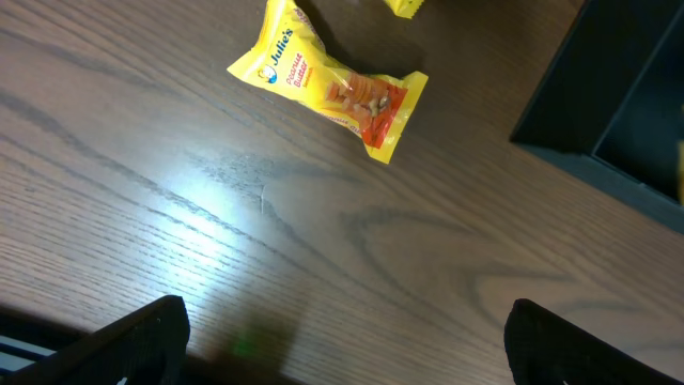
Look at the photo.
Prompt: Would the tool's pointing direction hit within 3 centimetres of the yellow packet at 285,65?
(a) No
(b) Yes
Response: a

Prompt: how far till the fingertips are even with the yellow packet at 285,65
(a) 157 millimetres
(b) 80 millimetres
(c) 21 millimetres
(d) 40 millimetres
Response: a

